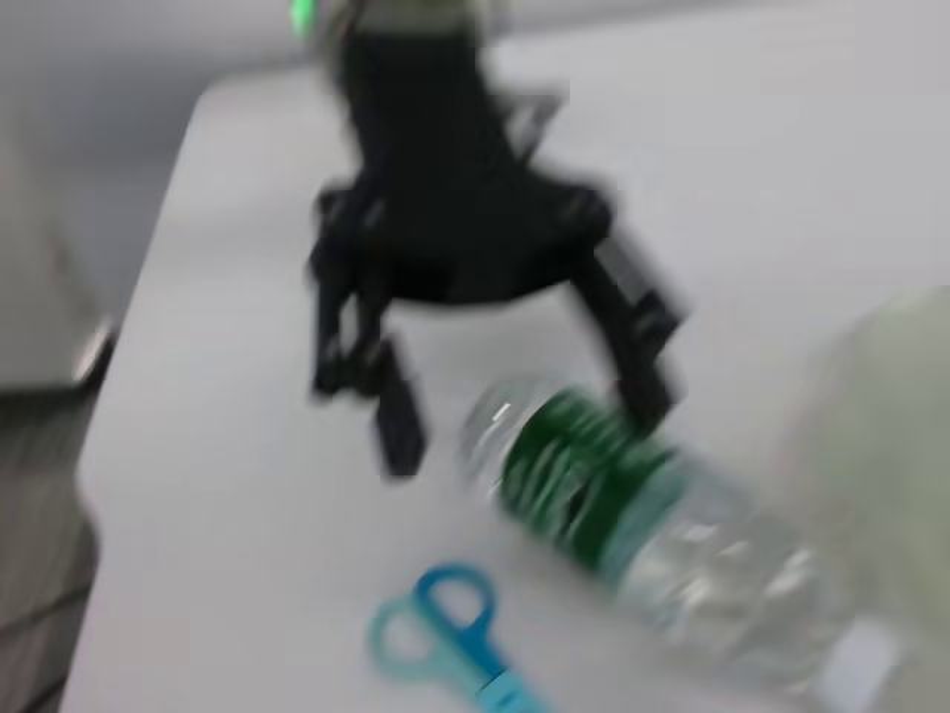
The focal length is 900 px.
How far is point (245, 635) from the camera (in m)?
0.362
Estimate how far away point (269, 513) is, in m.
0.404
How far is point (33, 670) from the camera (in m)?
1.229
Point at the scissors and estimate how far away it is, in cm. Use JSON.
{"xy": [463, 660], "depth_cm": 33.8}
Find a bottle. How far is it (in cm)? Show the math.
Location: (714, 571)
Edge pixels: (645, 621), (743, 489)
Span in the image = √((743 - 645)² + (621 - 489)²) = 164 px
Actual span ≈ 6.1 cm
Depth = focal length × actual span / span in the image = 900 × 6.1 / 164 = 33.5 cm
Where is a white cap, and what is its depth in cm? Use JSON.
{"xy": [858, 667], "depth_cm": 28.8}
